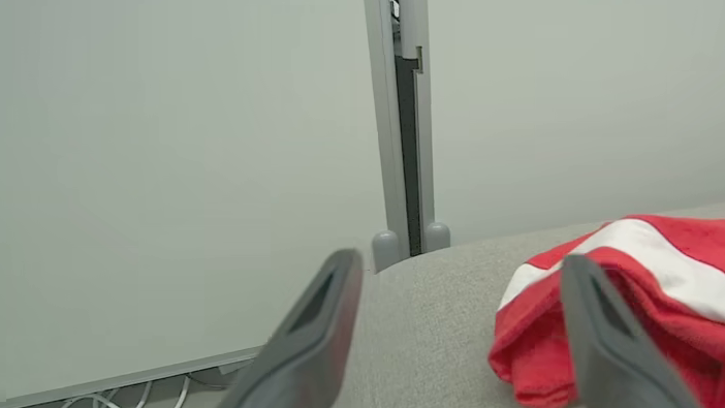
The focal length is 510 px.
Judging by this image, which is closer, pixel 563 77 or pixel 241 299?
pixel 563 77

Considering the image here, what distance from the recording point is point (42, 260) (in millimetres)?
707

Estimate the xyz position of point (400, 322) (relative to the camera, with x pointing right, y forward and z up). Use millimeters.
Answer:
(29, 392, -93)

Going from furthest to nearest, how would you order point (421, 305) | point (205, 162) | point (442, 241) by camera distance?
point (442, 241) > point (205, 162) > point (421, 305)

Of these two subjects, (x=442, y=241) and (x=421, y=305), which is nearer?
(x=421, y=305)

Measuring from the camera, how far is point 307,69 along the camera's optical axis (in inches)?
25.79

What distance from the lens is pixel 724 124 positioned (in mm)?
752

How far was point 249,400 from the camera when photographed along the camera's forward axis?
0.073 m

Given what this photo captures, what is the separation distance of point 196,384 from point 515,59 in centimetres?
70.6

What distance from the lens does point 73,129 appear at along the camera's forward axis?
65.0cm

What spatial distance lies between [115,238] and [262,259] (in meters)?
0.180

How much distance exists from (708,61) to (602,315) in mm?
826

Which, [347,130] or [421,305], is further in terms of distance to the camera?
[347,130]

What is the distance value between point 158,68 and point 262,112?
0.389 ft

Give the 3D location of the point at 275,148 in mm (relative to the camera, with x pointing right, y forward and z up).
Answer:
(-108, 688, 70)

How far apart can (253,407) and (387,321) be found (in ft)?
1.114

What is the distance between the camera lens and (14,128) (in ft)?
2.103

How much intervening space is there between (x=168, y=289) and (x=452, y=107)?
46.3cm

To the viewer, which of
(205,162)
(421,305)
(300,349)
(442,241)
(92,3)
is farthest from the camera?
(442,241)

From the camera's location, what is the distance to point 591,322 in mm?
78

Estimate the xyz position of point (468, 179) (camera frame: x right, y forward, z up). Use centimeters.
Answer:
(15.5, 74.1, 3.8)

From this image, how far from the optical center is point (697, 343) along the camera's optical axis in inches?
8.35

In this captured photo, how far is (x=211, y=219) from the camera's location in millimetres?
716
